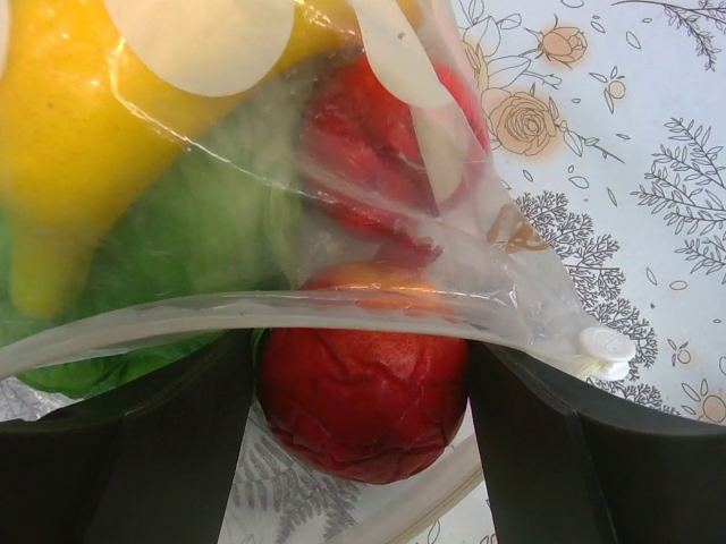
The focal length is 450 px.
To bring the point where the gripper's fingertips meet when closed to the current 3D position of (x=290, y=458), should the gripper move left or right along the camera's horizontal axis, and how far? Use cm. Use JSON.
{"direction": "left", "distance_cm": 2.7}

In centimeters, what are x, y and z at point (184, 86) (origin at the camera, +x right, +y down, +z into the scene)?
(-2.9, -3.1, 7.3)

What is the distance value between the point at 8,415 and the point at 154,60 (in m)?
0.17

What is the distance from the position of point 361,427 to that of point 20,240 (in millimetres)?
84

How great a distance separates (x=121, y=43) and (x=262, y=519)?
0.546ft

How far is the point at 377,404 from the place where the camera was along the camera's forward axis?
0.369 feet

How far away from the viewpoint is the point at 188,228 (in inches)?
3.58

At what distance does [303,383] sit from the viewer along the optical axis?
11.6 cm

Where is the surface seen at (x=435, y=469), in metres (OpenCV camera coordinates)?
(0.028, 0.076, 0.175)

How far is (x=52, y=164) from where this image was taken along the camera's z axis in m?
0.07

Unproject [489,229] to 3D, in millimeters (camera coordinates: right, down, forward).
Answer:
(48, -18, 170)

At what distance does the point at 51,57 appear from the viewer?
2.57 inches

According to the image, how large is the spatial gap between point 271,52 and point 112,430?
6.7cm

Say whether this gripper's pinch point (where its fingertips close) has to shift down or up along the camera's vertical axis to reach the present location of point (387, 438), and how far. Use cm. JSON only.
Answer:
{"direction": "down", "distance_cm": 2.2}

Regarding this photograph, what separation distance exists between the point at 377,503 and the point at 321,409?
82 millimetres

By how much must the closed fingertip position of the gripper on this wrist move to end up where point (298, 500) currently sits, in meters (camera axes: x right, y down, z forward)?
(-0.024, 0.068, 0.023)

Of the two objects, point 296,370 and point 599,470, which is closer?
point 599,470

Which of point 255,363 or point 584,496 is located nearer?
point 584,496

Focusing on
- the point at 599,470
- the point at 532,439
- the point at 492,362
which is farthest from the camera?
the point at 492,362

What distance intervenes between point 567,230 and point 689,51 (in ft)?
0.32

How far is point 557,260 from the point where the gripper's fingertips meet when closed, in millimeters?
91

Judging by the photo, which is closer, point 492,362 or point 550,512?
point 550,512

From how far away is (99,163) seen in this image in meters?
0.07

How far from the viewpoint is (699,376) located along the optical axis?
18.1 centimetres

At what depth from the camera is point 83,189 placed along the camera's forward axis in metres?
0.08

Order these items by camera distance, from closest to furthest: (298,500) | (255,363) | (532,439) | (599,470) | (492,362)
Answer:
1. (599,470)
2. (532,439)
3. (492,362)
4. (255,363)
5. (298,500)

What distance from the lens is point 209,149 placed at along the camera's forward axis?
0.271 ft
